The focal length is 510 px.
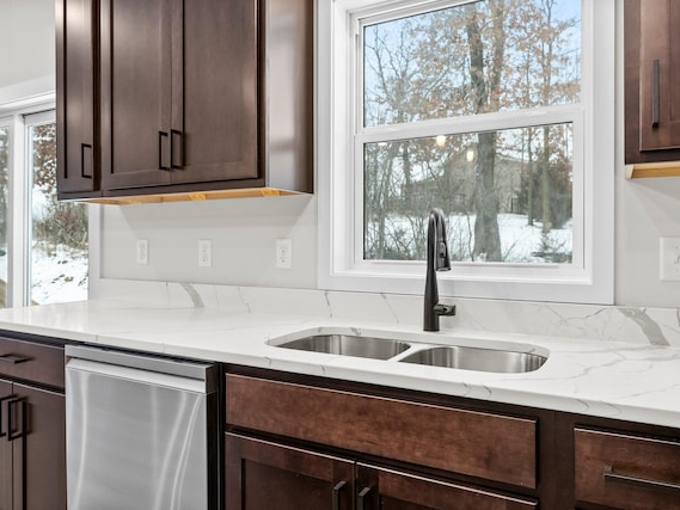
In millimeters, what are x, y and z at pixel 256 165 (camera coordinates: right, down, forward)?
(-283, -303, 1744)

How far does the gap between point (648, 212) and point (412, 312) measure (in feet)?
2.56

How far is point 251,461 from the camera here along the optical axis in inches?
52.8

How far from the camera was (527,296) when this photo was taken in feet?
5.32

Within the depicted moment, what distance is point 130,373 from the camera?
1.53m

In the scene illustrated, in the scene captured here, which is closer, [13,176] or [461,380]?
[461,380]

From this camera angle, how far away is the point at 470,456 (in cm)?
106

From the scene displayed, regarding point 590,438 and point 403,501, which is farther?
point 403,501

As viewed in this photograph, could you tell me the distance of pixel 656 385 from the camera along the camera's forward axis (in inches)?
40.4

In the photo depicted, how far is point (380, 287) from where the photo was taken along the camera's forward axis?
1.86 m

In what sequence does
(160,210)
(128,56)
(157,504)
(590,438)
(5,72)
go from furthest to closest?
(5,72) > (160,210) > (128,56) > (157,504) > (590,438)

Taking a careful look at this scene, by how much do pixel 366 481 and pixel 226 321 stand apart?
0.86 metres

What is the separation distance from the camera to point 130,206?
2.50 m

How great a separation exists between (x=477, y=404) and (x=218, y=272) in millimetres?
1462

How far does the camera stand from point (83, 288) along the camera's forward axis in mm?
2802

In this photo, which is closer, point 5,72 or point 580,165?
point 580,165

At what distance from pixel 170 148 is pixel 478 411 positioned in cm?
143

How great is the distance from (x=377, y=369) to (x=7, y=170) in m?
2.91

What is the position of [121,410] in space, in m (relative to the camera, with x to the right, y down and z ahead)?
(-0.65, 0.46, 1.55)

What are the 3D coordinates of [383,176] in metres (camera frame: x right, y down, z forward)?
(0.17, -0.31, 2.02)

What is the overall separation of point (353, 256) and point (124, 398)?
95cm

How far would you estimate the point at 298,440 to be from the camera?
1274 millimetres

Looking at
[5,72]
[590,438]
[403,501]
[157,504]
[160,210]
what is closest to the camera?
[590,438]
